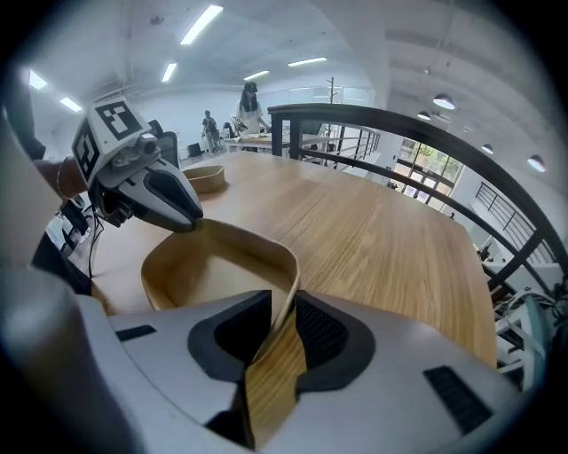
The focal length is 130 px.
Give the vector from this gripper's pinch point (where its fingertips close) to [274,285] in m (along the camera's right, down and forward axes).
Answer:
(-0.002, 0.017, 0.040)

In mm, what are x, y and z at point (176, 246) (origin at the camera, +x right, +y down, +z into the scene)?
(-144, 30, 153)

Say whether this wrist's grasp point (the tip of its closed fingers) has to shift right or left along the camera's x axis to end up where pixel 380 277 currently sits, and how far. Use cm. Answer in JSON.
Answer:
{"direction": "right", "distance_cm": 14.9}

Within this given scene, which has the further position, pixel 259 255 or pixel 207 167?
pixel 207 167

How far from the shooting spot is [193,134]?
3.873 meters

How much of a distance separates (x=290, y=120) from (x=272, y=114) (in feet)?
0.438

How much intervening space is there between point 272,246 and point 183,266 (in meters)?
0.131

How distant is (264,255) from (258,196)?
210mm

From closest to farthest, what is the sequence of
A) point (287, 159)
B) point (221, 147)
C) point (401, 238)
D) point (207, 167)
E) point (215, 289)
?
point (215, 289), point (401, 238), point (207, 167), point (287, 159), point (221, 147)

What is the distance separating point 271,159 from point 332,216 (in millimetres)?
483

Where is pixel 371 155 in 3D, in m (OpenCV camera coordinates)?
(3.528, -2.756, 4.386)

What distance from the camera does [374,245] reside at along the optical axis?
208mm

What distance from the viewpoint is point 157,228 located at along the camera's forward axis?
0.245 metres

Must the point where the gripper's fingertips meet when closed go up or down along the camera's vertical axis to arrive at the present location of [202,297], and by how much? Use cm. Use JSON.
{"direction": "down", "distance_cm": 3.7}

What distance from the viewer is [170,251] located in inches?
5.86

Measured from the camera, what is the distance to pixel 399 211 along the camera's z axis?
288 millimetres

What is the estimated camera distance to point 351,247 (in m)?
0.206

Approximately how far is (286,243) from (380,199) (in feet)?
1.016

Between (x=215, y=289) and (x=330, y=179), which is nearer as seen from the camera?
(x=215, y=289)

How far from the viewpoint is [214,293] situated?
0.143 meters

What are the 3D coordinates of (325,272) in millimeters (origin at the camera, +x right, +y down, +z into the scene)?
(59, 66, 174)

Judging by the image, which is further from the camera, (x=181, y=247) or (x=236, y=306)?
(x=181, y=247)

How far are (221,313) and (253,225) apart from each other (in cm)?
19.2

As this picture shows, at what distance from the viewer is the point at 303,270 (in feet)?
0.585

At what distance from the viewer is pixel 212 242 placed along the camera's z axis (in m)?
0.172

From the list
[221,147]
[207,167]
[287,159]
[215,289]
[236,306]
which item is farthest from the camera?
[221,147]

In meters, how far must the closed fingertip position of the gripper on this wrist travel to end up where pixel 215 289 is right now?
0.089
